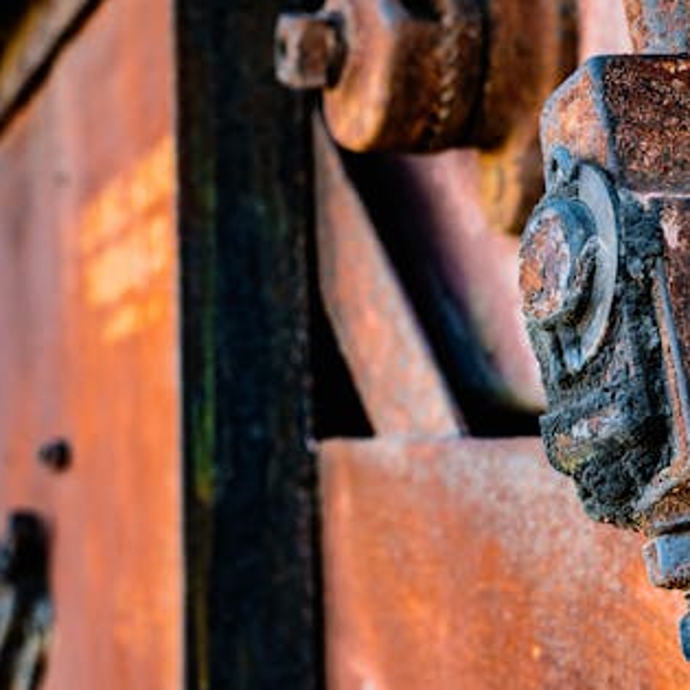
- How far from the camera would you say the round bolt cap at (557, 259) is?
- 52.9 centimeters
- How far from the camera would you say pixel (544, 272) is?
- 53.7 centimeters
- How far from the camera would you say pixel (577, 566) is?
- 73.7 centimeters
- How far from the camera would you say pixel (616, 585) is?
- 70.8 centimeters
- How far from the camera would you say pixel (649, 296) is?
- 50.9 centimeters
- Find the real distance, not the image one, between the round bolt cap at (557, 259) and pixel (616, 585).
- 21.8 centimeters
